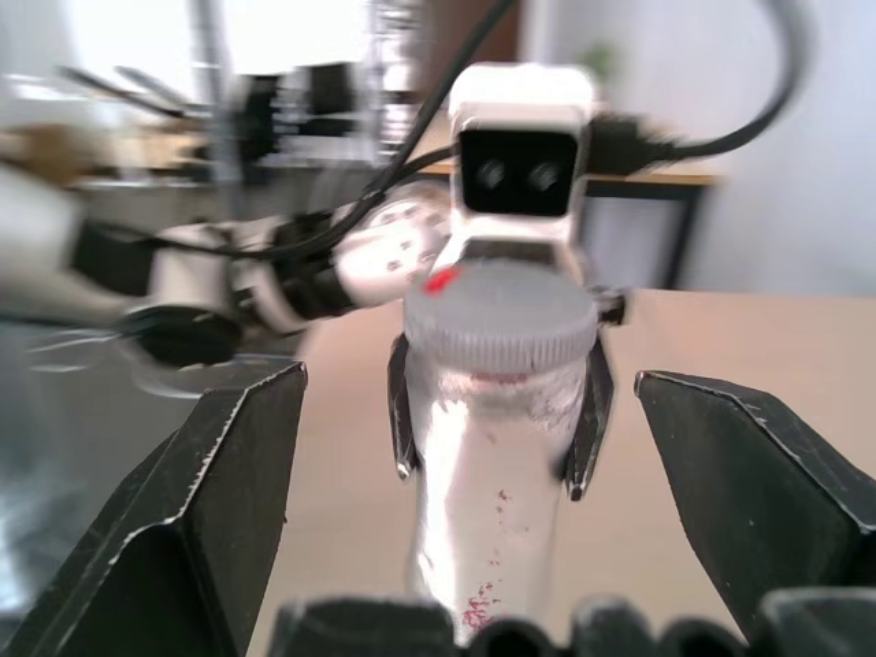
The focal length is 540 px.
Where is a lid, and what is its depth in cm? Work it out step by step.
Position in the image: (487, 315)
Endpoints: (404, 316), (597, 316)
Apparent span = 597 − 404 = 193 px
Physical span ≈ 4.2 cm
Depth = focal length × physical span ÷ apparent span = 540 × 4.2 ÷ 193 = 11.8 cm
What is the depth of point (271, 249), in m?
0.295
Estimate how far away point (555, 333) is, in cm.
10.9
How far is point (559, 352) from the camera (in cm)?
10.9
